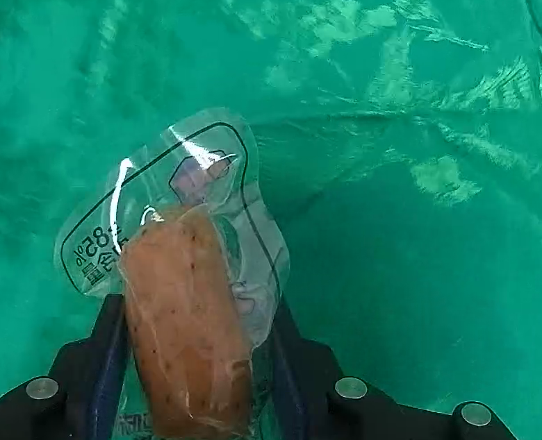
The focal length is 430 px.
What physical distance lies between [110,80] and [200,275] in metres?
0.156

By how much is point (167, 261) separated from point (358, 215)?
0.266 feet

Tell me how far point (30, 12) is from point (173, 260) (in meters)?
0.278

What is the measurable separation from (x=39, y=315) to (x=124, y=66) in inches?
5.43

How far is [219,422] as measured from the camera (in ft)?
0.309

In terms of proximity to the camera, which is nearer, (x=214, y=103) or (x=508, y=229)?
(x=508, y=229)

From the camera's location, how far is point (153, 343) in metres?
0.098

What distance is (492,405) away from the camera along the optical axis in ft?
0.415

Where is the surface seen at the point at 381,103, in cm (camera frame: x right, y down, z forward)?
(4.7, -4.7, 16.9)

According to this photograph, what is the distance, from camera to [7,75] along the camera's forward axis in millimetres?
243

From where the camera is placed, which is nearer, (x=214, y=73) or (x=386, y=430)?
(x=386, y=430)

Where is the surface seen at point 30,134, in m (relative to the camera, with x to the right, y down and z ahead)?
(-0.138, -0.050, 0.217)

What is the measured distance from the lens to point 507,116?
0.154 meters

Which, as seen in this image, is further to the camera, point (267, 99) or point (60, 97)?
point (60, 97)

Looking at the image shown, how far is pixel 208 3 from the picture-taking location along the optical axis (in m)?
0.211

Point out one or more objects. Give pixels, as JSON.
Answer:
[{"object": "clear-wrapped sausage", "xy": [186, 327]}]

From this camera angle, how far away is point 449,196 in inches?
5.97

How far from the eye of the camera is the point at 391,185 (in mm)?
159
